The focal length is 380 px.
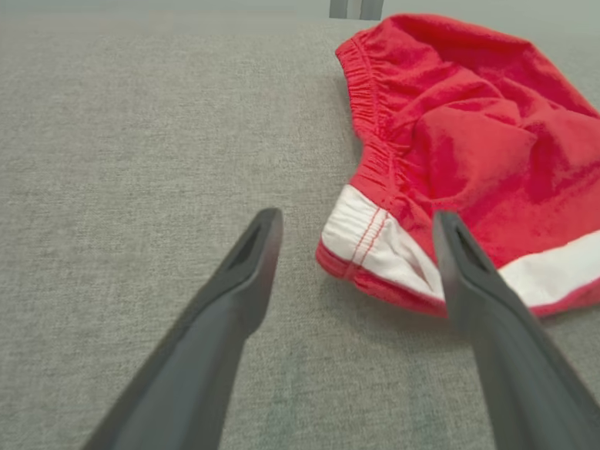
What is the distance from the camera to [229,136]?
225 millimetres

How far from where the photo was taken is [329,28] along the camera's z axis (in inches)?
13.67

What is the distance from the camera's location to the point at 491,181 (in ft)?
0.503

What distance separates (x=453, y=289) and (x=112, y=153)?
196mm

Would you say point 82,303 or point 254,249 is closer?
point 254,249

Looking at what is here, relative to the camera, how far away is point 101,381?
0.146 meters

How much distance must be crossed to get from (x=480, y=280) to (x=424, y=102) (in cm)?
15.2

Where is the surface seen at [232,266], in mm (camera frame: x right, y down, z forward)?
(-15, 9, 88)

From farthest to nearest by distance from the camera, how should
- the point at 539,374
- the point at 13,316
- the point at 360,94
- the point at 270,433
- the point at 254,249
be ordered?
the point at 360,94
the point at 13,316
the point at 270,433
the point at 254,249
the point at 539,374

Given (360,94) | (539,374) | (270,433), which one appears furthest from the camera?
(360,94)

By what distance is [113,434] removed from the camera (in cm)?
5.8

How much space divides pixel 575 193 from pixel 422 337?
0.097 metres

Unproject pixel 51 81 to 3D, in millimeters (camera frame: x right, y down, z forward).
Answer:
(-164, -95, 257)

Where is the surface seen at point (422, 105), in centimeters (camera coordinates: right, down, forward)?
(6.9, -6.7, 20.1)

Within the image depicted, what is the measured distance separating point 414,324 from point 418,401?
0.030 m

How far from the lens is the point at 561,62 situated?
0.326 meters

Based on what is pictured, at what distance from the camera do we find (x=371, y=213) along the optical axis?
0.425 feet

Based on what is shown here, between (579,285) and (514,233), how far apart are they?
36mm

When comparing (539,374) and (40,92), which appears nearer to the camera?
(539,374)

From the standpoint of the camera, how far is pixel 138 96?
247 mm

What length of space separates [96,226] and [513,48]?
273 mm

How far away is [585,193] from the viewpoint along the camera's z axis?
15.6 centimetres
